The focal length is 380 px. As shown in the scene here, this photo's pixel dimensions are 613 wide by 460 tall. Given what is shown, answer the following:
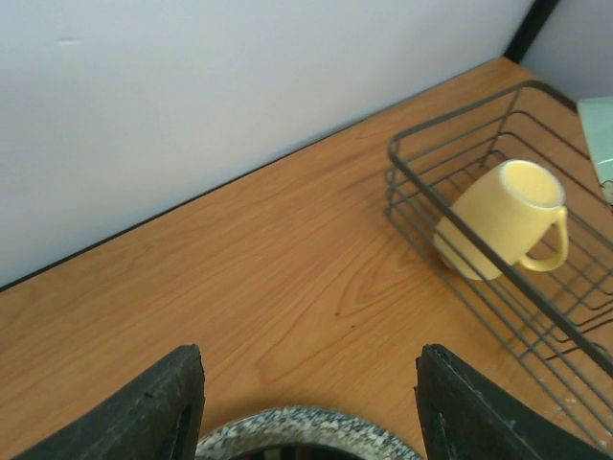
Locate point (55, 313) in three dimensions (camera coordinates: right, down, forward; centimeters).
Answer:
(-22.0, 7.3, 32.9)

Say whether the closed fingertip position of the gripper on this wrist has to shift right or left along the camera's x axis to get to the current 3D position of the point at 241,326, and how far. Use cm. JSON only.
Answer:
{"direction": "left", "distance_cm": 5.7}

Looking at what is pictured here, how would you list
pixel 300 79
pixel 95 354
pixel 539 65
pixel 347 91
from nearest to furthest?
pixel 95 354, pixel 300 79, pixel 347 91, pixel 539 65

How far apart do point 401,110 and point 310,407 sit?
440 mm

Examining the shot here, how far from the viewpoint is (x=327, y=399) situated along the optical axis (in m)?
0.315

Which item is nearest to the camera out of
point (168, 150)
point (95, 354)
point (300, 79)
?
point (95, 354)

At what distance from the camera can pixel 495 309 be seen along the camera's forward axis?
0.369 metres

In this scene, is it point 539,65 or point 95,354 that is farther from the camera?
point 539,65

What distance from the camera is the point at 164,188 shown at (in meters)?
0.393

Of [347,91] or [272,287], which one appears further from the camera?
[347,91]

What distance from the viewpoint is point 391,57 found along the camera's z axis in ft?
1.607

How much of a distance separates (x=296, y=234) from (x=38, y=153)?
24.0 cm

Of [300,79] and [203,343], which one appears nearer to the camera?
[203,343]

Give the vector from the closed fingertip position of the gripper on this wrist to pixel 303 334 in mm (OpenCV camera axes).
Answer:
(-1, 61, 250)

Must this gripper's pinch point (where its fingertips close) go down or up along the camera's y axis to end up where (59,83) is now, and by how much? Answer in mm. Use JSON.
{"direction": "up", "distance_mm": 137}

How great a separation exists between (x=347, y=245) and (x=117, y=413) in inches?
14.00

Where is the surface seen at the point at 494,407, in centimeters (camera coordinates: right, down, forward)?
(3.2, 2.9, 6.1)

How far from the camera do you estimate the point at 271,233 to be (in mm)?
406

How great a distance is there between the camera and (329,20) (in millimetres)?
375

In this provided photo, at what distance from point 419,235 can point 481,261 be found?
0.283ft

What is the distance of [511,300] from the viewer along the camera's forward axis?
392 millimetres

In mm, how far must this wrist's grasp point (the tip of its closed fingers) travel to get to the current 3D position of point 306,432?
223

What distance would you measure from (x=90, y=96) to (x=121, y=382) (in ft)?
0.743

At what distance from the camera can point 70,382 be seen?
0.299 meters

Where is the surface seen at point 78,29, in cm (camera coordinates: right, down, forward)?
(-14.7, -13.2, 24.2)

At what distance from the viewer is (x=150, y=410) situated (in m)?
0.065

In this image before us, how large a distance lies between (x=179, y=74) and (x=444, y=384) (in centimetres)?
31.5
